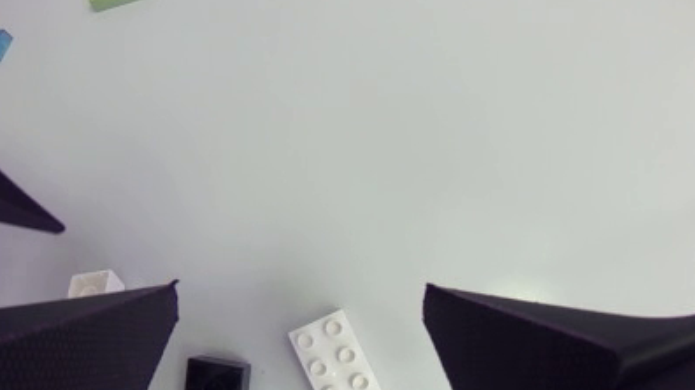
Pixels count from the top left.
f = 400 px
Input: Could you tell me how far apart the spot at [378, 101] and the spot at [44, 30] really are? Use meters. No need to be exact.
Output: 0.34 meters
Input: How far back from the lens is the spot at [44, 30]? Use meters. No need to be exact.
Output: 0.29 meters
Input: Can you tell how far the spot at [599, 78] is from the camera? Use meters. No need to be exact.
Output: 0.27 meters
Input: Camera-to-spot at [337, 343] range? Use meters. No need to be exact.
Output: 0.19 meters
